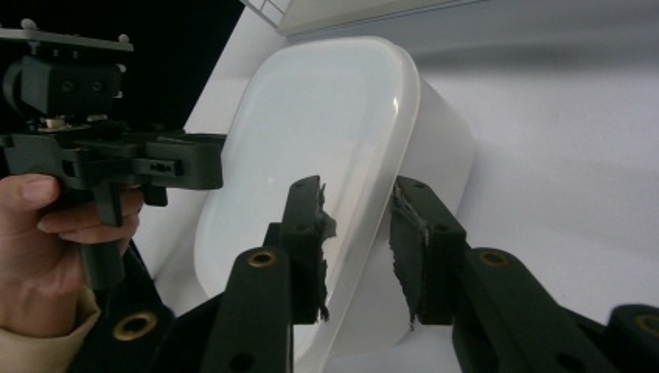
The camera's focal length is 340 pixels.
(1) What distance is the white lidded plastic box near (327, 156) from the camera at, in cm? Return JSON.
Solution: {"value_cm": 11.9}
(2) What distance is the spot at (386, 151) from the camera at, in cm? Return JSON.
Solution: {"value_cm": 9.6}
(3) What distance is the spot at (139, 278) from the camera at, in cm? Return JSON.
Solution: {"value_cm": 37.9}
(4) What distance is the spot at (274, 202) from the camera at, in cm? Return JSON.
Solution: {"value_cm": 14.5}
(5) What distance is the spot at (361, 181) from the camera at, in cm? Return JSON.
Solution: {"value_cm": 9.9}
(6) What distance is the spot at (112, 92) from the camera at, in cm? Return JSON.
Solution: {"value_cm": 22.9}
